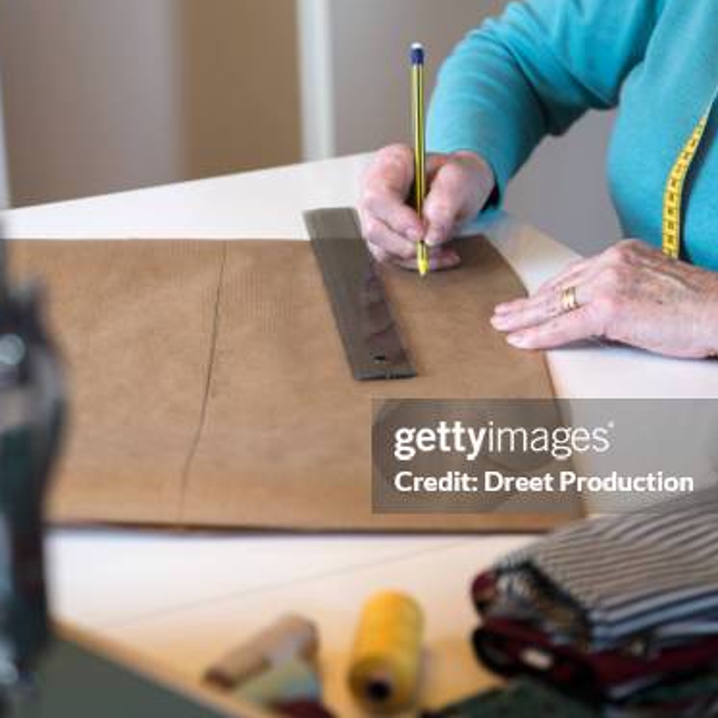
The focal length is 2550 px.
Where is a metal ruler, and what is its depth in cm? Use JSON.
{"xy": [357, 297], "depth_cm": 186.3}
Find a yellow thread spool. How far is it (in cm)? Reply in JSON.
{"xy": [387, 653], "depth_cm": 144.2}
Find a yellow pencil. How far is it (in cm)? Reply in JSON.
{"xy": [420, 143], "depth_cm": 196.9}
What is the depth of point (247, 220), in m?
2.037
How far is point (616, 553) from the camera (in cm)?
150.1
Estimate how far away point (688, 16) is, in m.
2.124
